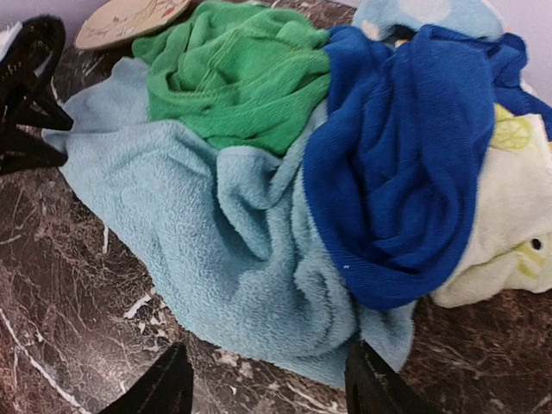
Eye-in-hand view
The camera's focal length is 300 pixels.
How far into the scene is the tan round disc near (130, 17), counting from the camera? ~0.340 m
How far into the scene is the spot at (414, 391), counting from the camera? ~0.145 m
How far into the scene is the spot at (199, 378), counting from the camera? ~0.164 m
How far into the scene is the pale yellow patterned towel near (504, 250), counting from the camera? ~0.149 m
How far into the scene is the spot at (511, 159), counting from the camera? ~0.162 m
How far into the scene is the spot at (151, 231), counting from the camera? ~0.189 m
